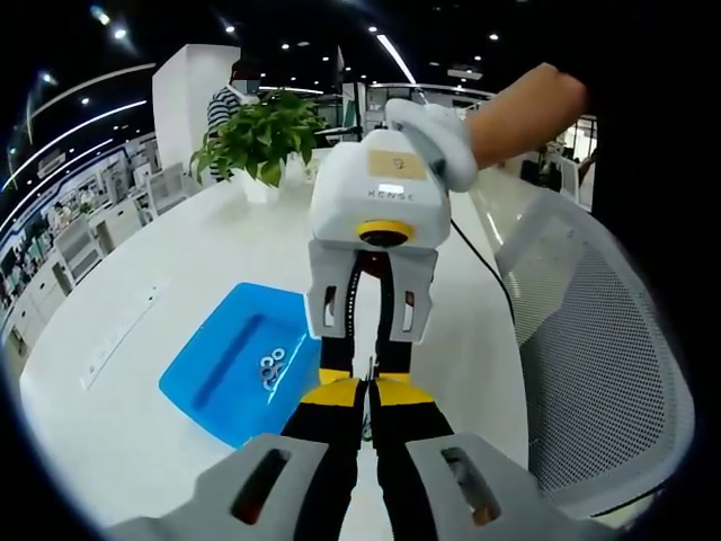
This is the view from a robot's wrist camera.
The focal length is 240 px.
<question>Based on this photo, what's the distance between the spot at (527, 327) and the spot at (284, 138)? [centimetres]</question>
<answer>67.4 cm</answer>
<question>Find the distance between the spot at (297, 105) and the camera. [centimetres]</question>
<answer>53.1 cm</answer>
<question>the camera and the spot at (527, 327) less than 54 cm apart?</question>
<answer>Yes</answer>
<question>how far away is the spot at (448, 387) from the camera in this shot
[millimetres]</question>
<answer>207 mm</answer>
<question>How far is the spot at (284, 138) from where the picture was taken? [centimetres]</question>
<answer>52.2 cm</answer>
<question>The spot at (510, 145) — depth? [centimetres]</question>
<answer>18.2 cm</answer>
